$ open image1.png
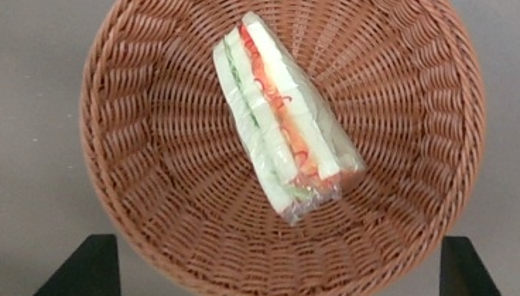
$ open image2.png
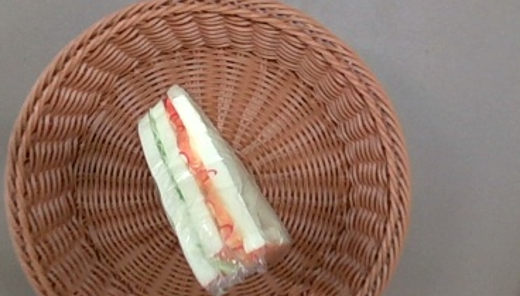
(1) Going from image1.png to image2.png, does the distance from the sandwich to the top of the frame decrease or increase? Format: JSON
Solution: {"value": "increase"}
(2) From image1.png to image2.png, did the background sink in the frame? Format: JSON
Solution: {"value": "yes"}
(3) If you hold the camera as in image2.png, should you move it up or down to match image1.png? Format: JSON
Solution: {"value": "down"}
